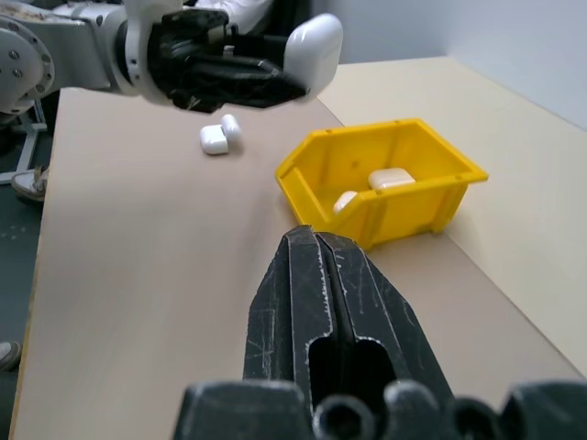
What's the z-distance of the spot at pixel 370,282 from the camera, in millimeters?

68mm

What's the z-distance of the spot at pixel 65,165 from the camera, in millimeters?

420mm

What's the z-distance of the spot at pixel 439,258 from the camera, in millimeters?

350mm

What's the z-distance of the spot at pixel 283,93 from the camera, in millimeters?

228mm

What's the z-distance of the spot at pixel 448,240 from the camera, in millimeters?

368mm

